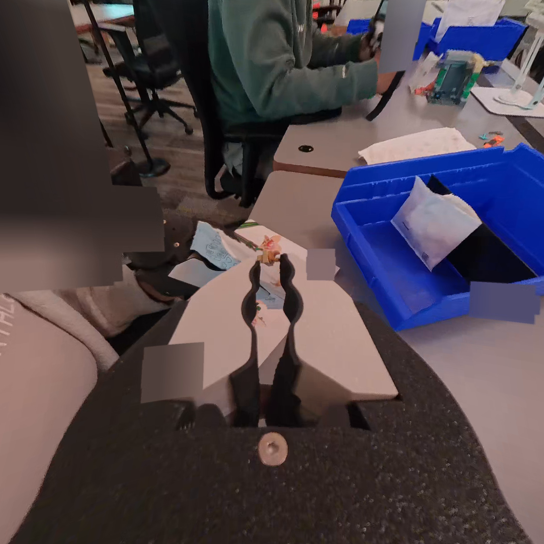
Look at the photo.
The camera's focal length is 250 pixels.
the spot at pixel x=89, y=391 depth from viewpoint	230 millimetres.
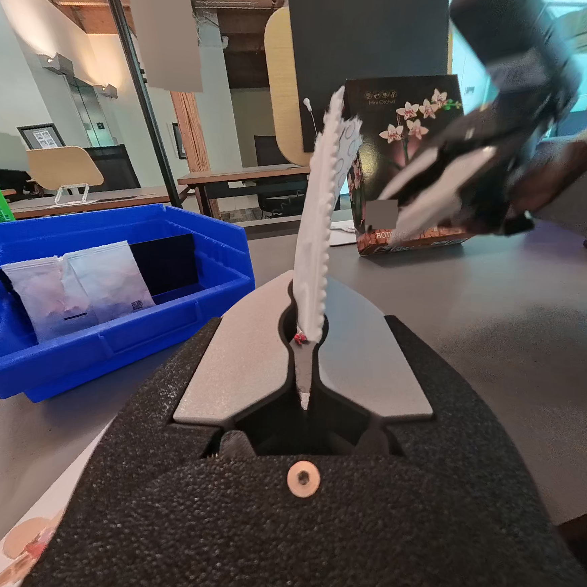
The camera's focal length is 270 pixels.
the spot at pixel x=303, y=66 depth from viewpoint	449 millimetres.
